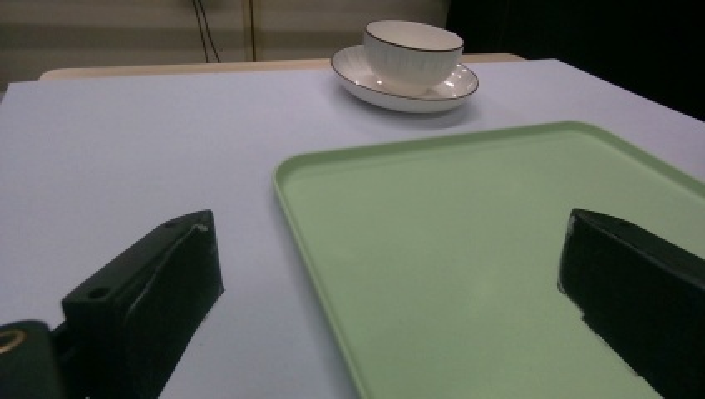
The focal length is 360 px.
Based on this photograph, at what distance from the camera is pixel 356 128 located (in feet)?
1.23

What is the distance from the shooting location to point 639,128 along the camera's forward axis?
451 mm

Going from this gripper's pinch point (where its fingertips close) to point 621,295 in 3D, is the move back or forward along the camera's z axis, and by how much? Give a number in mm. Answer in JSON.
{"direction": "back", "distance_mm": 42}

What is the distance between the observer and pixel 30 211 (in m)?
0.23

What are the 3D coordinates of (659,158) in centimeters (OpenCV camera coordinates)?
(31.0, -4.2, 36.2)

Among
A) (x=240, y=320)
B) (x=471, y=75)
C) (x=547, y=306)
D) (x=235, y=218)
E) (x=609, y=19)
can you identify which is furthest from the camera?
(x=609, y=19)

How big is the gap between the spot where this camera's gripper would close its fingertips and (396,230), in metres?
0.14

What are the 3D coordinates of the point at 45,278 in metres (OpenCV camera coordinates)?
(-0.169, 0.043, 0.196)

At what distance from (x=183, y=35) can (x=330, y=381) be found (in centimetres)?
149.6

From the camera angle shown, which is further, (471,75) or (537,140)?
(471,75)

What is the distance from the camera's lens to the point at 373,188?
0.946ft

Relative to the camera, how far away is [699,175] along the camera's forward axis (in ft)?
1.24

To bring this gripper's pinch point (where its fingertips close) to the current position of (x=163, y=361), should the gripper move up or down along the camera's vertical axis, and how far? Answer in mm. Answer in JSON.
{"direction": "down", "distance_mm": 22}

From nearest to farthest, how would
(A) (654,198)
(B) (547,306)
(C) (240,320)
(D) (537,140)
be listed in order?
(C) (240,320)
(B) (547,306)
(A) (654,198)
(D) (537,140)

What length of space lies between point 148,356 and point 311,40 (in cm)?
166.9

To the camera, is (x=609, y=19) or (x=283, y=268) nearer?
(x=283, y=268)

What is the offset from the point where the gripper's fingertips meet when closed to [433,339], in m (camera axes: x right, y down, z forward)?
(0.033, 0.068, 0.079)

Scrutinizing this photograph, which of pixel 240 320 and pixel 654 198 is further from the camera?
pixel 654 198

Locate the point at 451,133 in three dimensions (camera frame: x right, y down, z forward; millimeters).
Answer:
(106, -71, 388)

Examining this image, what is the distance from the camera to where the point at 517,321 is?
209mm

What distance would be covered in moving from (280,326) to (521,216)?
202mm

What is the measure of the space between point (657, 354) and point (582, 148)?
1.266 ft

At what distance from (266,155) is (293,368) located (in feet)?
0.63

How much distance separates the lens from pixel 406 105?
38.0cm

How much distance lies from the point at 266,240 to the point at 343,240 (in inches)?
1.99

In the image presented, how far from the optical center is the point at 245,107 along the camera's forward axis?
0.38 m

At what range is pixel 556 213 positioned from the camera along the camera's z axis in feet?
0.96
